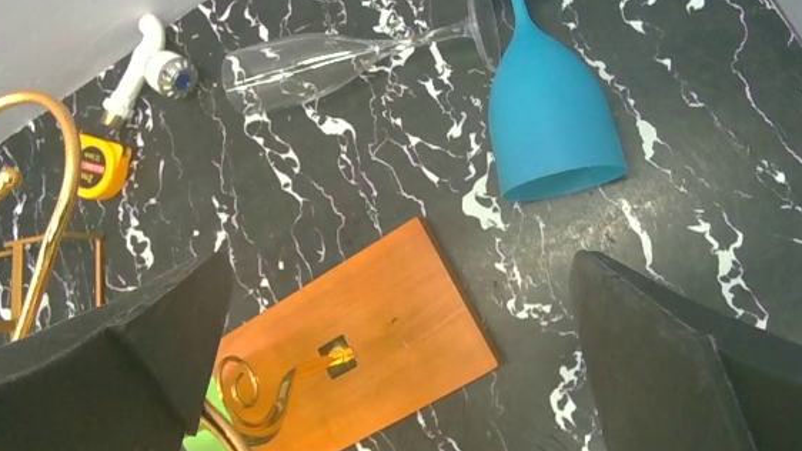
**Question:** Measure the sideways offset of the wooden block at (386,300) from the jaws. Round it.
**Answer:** 0.01 m left

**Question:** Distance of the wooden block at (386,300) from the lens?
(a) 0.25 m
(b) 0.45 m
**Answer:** (b) 0.45 m

